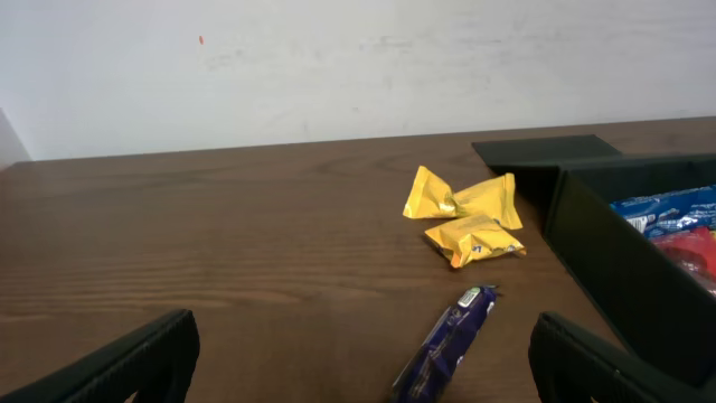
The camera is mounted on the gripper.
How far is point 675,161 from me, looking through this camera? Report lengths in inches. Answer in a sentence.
The camera's distance to point 675,161 comes out to 12.9 inches.

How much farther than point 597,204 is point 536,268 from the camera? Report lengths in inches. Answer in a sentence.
Seen from the camera, point 536,268 lies further off than point 597,204 by about 2.0 inches.

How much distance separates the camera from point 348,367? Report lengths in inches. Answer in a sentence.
From the lens, point 348,367 is about 10.3 inches away.

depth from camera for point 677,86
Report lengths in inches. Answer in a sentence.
Point 677,86 appears at a camera distance of 23.4 inches.

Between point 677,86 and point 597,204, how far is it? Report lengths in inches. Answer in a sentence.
Point 597,204 and point 677,86 sit about 19.6 inches from each other.

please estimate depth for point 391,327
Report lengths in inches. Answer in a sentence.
The distance between the lens and point 391,327 is 11.4 inches.

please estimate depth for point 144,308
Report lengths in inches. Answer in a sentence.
Measured from the camera, point 144,308 is 12.6 inches away.

